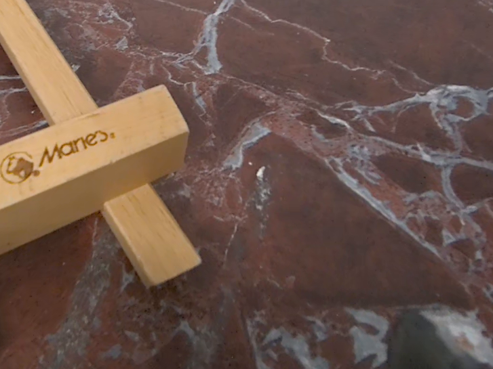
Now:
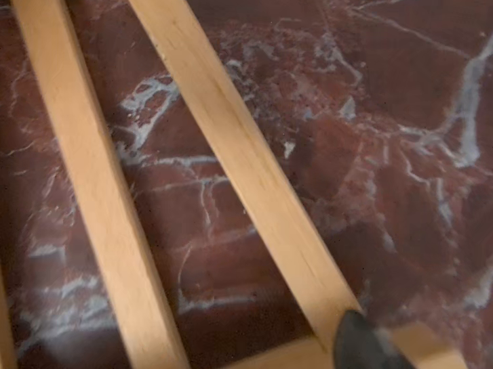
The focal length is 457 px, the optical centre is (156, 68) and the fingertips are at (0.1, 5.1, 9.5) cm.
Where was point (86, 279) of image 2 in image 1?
out of view
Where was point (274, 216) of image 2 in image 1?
[44, 68]
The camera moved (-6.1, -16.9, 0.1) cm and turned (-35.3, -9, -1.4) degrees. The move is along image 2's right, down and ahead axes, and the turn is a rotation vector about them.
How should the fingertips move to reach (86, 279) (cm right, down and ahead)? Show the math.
Same point in image 1: out of view, so can't triangulate
Depth by eye ≈ 19.5 cm
Right of the camera ≈ -3.0 cm
Down from the camera ≈ 8.4 cm
From the fingertips = (right, down, depth) − fingertips = (-3.0, 8.4, 19.5) − (0.1, 5.1, 9.5) = (-3.1, 3.3, 10.0) cm
Between the fingers? no
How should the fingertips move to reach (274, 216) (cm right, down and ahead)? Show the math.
Same point in image 1: (44, 68)
Lens distortion: small
With the camera's turn undone = (44, 68) rotated by (35.3, 9, 1.4) degrees = (108, -254)
Shift in y = -254 − 216 = -470 px
Pixels from centre = -254 − 68 = -322 px
Depth = (focal length × move down − pixels from centre × move ahead) ÷ shift = (457 × (-16.9) − (-322) × 0.1) ÷ (-470) = (-7723.3 − (-32.2)) ÷ (-470) = -7691.1 ÷ (-470) = 16.4 cm
Right of the camera ≈ 4.3 cm
Down from the camera ≈ 4.9 cm
From the fingertips = (right, down, depth) − fingertips = (4.3, 4.9, 16.4) − (0.1, 5.1, 9.5) = (4.2, -0.2, 6.9) cm
Between the fingers? no
